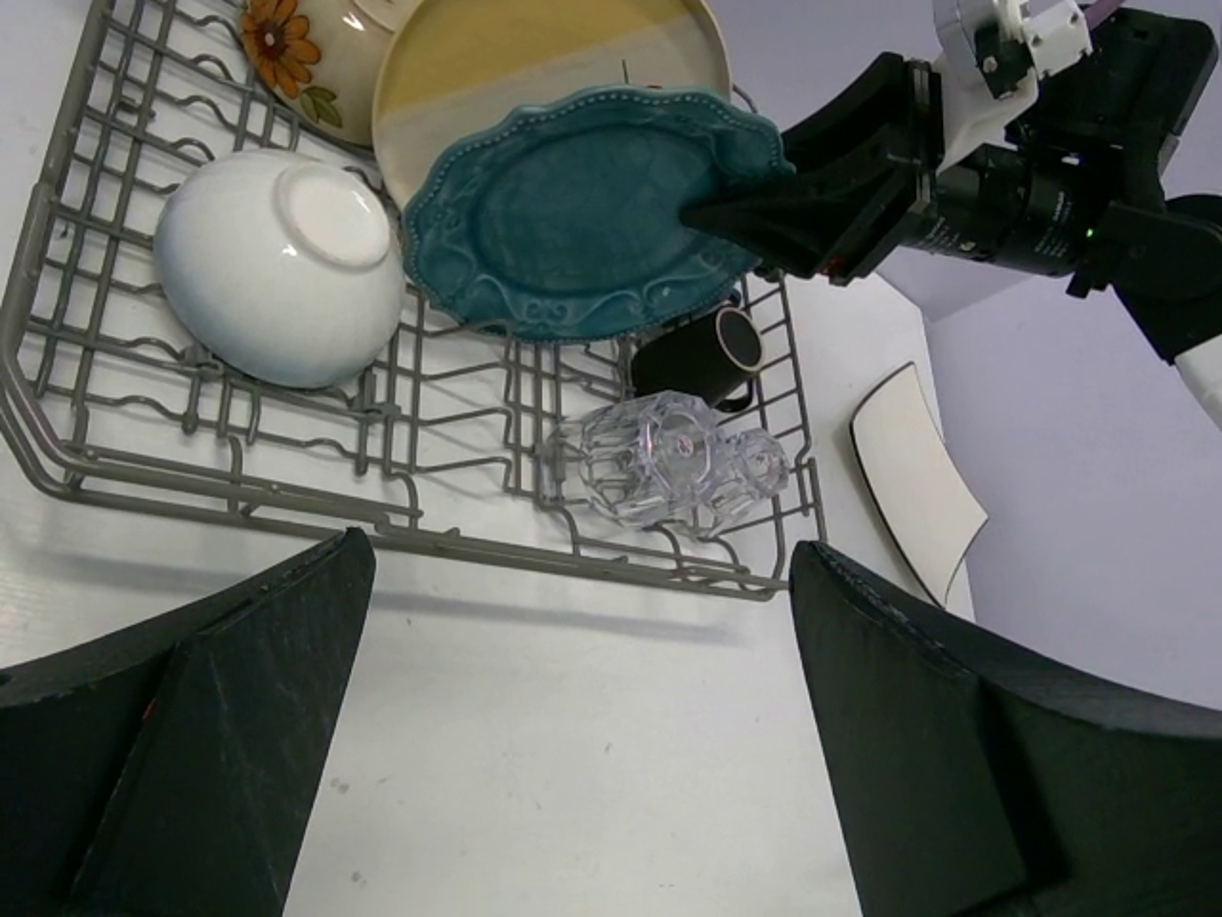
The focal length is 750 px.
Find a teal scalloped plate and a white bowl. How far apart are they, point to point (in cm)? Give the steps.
Teal scalloped plate: pixel (545, 230), depth: about 39.6 cm
White bowl: pixel (273, 247), depth: about 32.6 cm
Gap across the image: about 11.7 cm
Depth gap = 39.6 - 32.6 = 7.0 cm
Distance = sqrt(gap across the image^2 + depth gap^2) = sqrt(11.7^2 + 7.0^2) = 13.6 cm
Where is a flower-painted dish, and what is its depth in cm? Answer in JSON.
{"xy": [316, 48], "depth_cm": 39.9}
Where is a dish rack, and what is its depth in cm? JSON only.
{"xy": [121, 415], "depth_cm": 32.9}
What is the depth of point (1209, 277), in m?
0.34
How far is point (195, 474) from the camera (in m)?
0.34
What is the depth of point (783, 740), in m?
0.56
